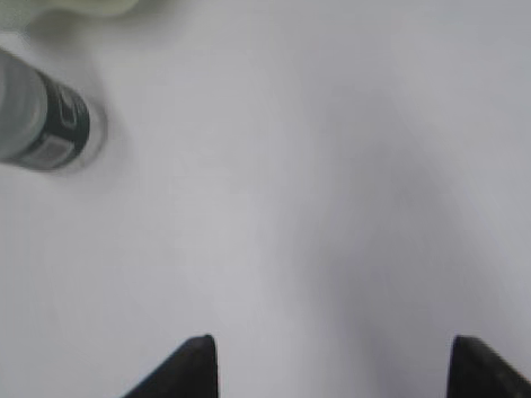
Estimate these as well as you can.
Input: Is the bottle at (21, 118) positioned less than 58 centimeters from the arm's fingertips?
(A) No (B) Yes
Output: B
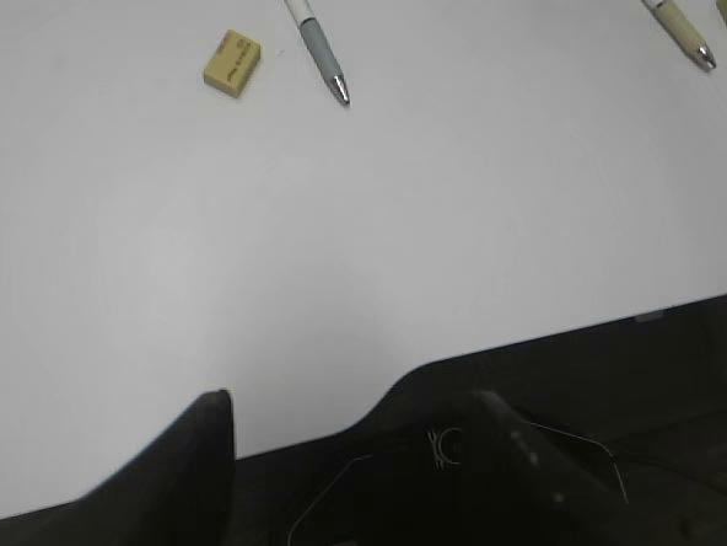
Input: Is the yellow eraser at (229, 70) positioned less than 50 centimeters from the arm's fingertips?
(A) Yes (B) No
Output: A
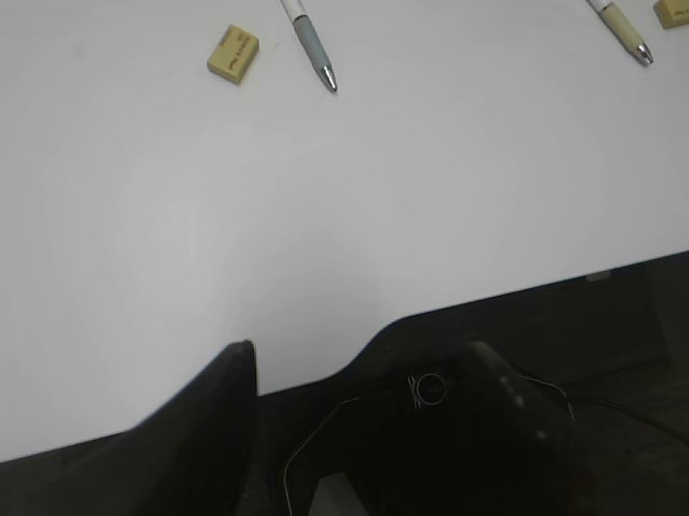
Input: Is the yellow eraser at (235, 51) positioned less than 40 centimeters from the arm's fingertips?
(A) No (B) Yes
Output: B
